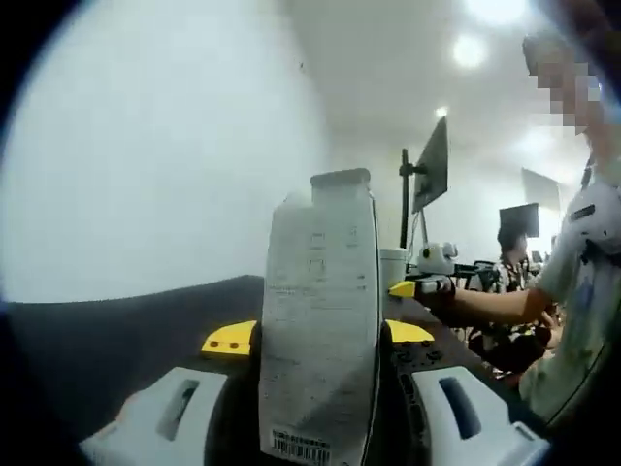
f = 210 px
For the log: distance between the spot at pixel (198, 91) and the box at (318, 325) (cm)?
about 67.7 cm
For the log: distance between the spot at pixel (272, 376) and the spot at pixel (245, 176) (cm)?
about 80.2 cm
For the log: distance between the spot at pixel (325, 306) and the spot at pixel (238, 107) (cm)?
about 82.1 cm
